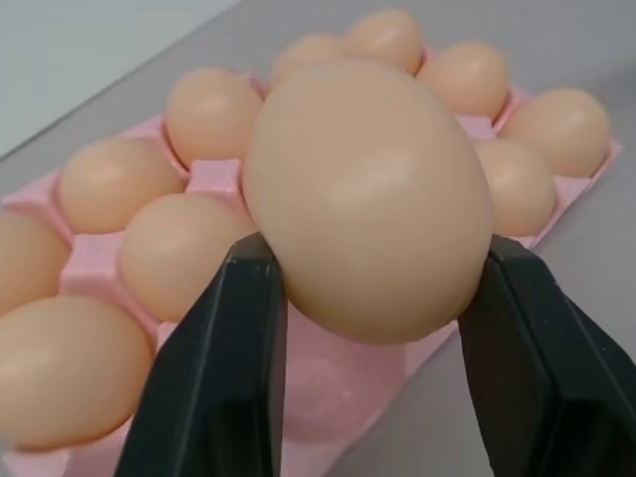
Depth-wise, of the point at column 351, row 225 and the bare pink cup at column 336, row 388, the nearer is the point at column 351, row 225.
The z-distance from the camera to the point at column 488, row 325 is 3.2 inches.
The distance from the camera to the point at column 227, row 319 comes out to 2.8 inches.
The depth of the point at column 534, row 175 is 6.9 inches.
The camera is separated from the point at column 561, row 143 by 7.9 inches.
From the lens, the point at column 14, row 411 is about 5.1 inches away.
